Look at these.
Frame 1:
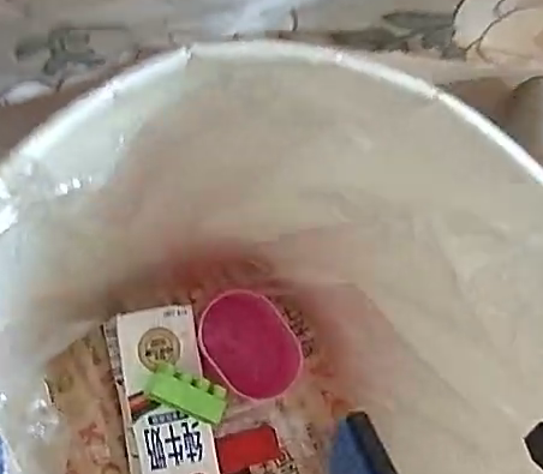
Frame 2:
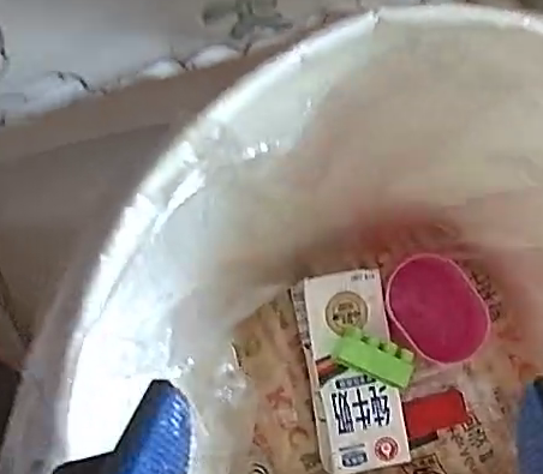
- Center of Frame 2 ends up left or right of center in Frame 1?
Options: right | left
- left
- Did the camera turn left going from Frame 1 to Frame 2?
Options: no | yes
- yes
